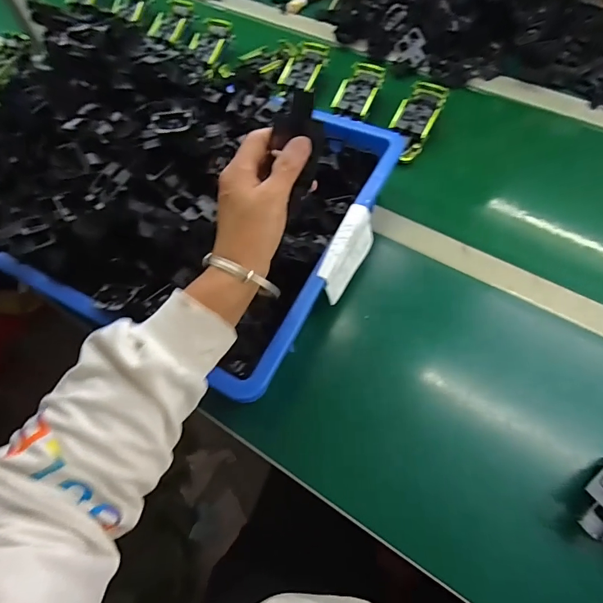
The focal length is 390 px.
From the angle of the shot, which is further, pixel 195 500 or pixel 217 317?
pixel 195 500

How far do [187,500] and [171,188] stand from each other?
894mm

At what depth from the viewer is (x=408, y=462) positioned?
57.4 centimetres

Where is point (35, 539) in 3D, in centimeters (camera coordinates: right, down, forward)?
(-14.7, 13.2, 21.9)

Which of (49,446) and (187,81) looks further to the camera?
(187,81)

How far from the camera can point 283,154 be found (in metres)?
0.322

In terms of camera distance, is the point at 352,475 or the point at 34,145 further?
the point at 352,475

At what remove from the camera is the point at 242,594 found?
0.485 meters

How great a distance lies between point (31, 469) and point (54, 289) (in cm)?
21.1

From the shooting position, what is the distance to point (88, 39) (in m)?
0.405

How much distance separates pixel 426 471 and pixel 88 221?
537 mm

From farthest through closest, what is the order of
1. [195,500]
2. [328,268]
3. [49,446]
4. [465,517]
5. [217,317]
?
[195,500] > [465,517] > [328,268] > [217,317] > [49,446]

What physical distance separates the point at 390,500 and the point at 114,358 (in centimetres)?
46.0

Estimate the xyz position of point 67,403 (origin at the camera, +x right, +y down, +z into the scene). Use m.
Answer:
(-0.154, 0.067, 0.259)

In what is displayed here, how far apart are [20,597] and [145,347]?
0.460ft

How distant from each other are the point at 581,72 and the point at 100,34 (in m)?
0.683

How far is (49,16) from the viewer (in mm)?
429

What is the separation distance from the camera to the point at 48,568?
0.677 feet

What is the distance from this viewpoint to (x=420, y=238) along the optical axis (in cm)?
50.6

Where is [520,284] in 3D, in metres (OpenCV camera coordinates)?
(0.258, -0.020, 0.455)

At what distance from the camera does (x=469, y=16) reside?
2.055ft

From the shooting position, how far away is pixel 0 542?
0.684 ft

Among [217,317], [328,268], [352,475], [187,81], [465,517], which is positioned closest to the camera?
[217,317]
